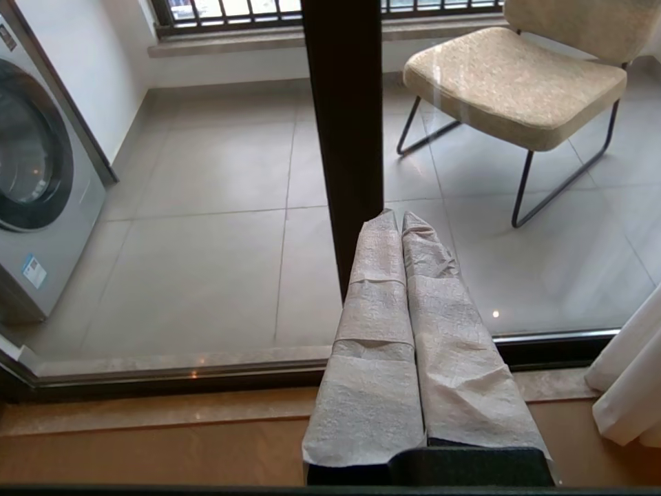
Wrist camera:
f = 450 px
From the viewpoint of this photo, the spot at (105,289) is 60.0 in away.
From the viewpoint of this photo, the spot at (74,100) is 63.1 in away.
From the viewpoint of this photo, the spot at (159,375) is 48.6 in away.
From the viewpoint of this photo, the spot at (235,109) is 83.8 in away.
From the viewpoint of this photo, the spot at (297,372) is 47.6 in away.
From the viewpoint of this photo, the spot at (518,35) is 64.2 in away.
